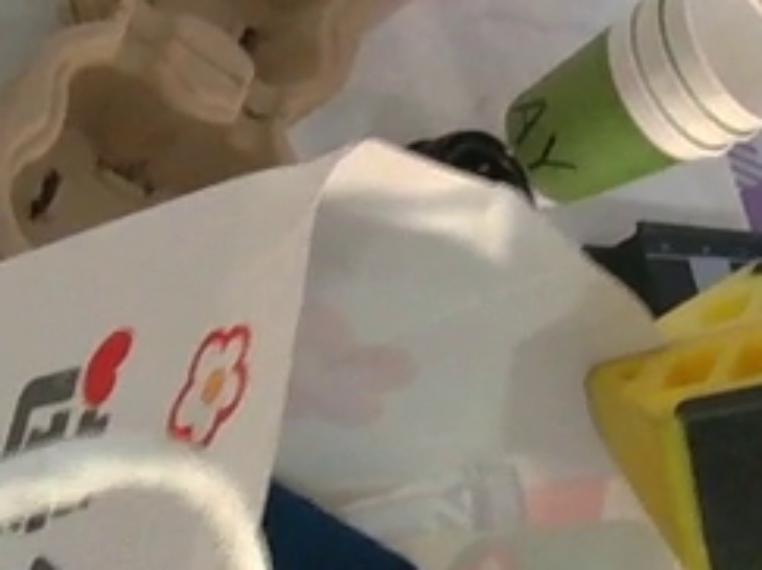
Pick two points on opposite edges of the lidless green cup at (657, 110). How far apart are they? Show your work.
True size ≈ 7.4 cm
Opposite edges: (608, 29), (686, 158)
Size in pixels = √((686 - 608)² + (158 - 29)²) = 151 px
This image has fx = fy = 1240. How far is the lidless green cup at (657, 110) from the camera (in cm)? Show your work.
Distance from the camera = focal length × true size / size in pixels = 1240 × 7.4 / 151 = 60.8 cm
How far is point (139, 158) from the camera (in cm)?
43.4
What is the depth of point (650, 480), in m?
0.21
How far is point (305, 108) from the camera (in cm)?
46.1
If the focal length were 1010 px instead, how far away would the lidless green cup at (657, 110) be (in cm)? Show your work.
Distance from the camera = focal length × true size / size in pixels = 1010 × 7.4 / 151 = 49.5 cm
